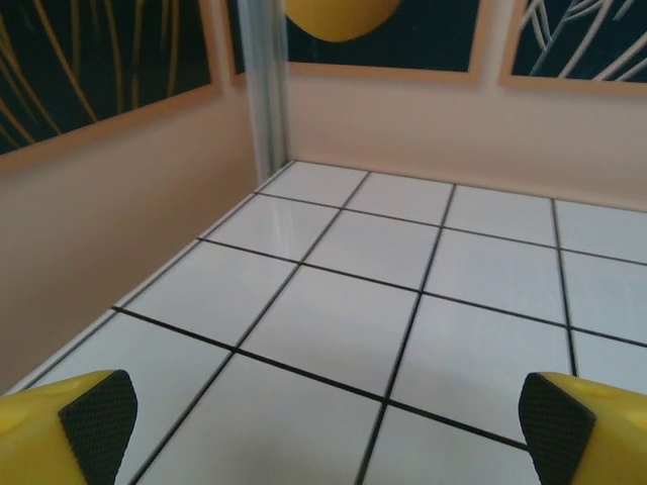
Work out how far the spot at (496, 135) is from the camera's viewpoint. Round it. Roughly 44 cm.
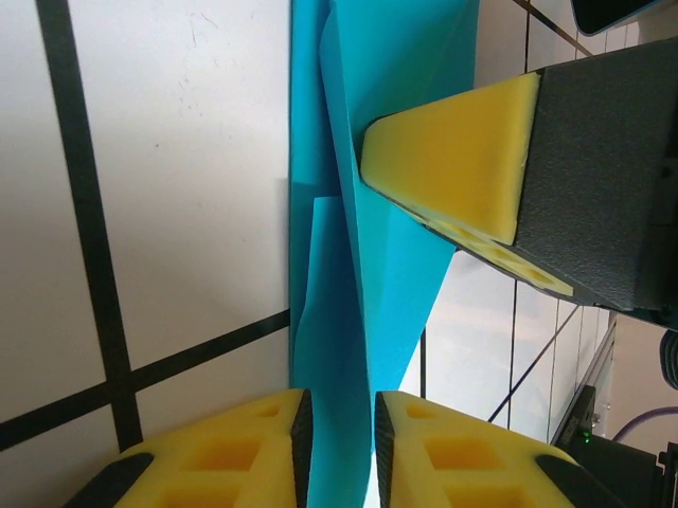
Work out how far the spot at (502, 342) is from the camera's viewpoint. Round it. Roughly 22 cm.
